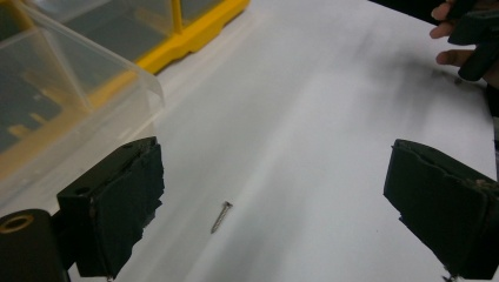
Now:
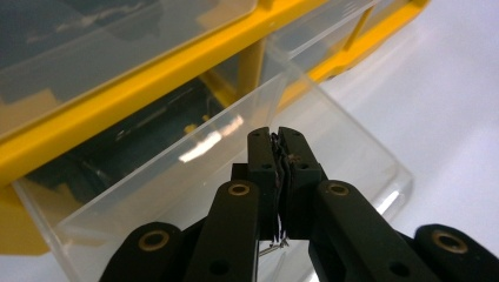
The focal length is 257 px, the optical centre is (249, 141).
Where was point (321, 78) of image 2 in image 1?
[157, 62]
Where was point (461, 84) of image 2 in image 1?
[295, 48]
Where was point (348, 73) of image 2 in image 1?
[194, 56]
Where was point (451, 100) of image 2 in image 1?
[288, 61]
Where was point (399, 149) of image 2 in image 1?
[246, 107]
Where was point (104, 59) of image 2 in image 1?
out of view
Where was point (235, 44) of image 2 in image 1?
out of view
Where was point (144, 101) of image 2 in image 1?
out of view
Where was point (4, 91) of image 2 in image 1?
out of view
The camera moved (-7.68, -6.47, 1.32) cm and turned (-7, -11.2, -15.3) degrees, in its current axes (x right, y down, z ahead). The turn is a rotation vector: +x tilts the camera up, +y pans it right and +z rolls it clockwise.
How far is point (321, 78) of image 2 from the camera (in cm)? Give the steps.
Same point in image 1: (157, 62)
Lens distortion: small
With the camera's turn undone = (157, 62) rotated by (7, 11.2, 15.3) degrees = (235, 15)
Disparity in x = 235 − 321 = -86 px
Pixels from centre = 235 − 249 = -14 px
Depth = (focal length × move right − pixels from centre × move ahead) / disparity = (257 × (-7.68) − (-14) × 1.32) / (-86) = (-1973.76 − (-18.48)) / (-86) = -1955.28 / (-86) = 22.7 cm
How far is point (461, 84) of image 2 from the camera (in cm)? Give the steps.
Same point in image 1: (295, 48)
Lens distortion: small
With the camera's turn undone = (295, 48) rotated by (7, 11.2, 15.3) degrees = (384, 28)
Disparity in x = 384 − 461 = -77 px
Pixels from centre = 384 − 249 = 135 px
Depth = (focal length × move right − pixels from centre × move ahead) / disparity = (257 × (-7.68) − 135 × 1.32) / (-77) = (-1973.76 − 178.2) / (-77) = -2151.96 / (-77) = 27.9 cm
